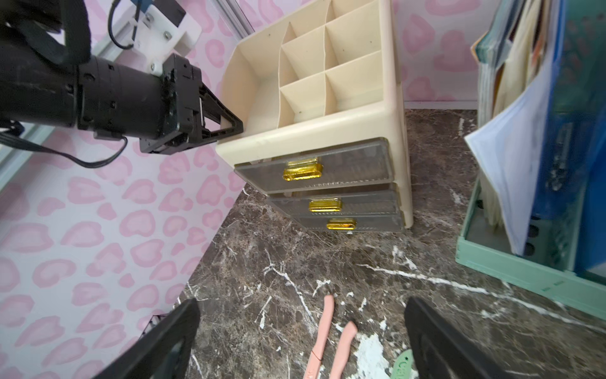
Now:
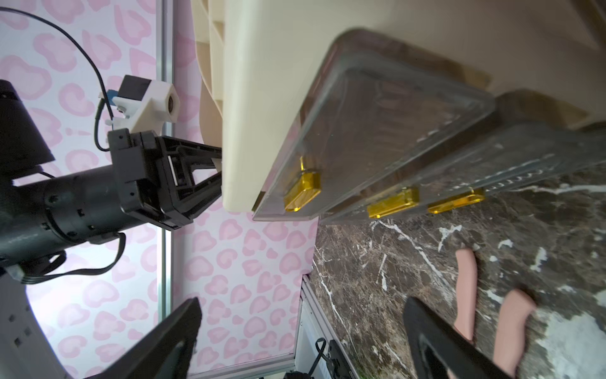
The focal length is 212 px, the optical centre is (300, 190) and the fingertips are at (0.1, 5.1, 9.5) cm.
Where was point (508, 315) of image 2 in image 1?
[344, 338]
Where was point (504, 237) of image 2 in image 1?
[350, 290]
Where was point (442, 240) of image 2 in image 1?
[316, 288]
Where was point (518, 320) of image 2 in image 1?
[348, 341]
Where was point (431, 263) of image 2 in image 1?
[306, 305]
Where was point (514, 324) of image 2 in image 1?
[346, 344]
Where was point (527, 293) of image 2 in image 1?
[355, 324]
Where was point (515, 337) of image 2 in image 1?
[345, 353]
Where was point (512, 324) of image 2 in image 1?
[345, 344]
